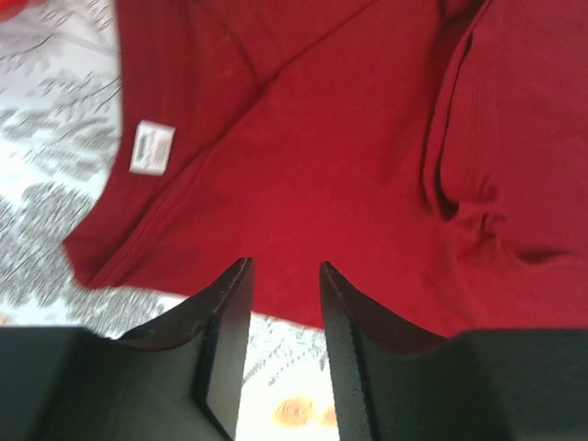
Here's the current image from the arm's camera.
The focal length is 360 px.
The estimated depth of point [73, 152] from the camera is 19.8 cm.
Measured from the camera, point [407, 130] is 23.4 cm away.
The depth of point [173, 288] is 23.8 cm.
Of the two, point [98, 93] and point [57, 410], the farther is point [98, 93].
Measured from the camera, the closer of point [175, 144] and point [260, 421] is point [175, 144].
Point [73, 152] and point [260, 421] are 24.6 cm apart.
